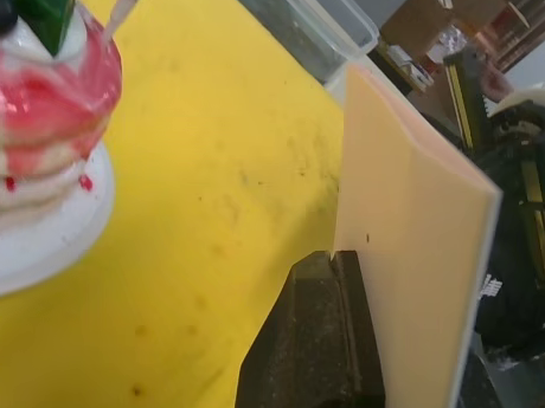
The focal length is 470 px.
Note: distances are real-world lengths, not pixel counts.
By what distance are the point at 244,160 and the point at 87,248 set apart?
5.18 inches

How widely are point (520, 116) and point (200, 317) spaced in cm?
17.5

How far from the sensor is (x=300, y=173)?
32.6cm

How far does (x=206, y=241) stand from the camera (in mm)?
235

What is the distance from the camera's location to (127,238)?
0.209 m

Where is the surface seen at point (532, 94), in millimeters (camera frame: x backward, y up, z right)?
(-217, 53, 124)

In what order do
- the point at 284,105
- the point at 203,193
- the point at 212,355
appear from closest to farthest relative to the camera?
the point at 212,355 → the point at 203,193 → the point at 284,105

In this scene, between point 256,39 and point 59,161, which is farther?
point 256,39

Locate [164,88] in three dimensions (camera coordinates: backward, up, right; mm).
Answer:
(-289, 69, -65)

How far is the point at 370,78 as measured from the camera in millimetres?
76

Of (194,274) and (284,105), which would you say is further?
(284,105)

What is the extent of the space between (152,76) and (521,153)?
209mm

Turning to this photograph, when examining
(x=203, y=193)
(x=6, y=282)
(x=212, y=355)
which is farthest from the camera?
(x=203, y=193)

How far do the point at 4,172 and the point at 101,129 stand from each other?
0.120 feet

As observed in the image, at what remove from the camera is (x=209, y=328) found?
205 mm

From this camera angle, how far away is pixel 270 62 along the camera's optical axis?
413 mm

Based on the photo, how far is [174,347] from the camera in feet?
0.622

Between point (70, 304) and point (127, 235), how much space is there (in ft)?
0.139

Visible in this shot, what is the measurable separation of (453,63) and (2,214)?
194mm

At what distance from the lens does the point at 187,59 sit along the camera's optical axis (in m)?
0.324

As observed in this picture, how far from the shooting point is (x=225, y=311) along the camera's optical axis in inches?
8.52

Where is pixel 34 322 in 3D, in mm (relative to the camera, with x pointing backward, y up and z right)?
(-165, -41, -82)

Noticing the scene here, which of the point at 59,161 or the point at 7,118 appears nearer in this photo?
the point at 7,118
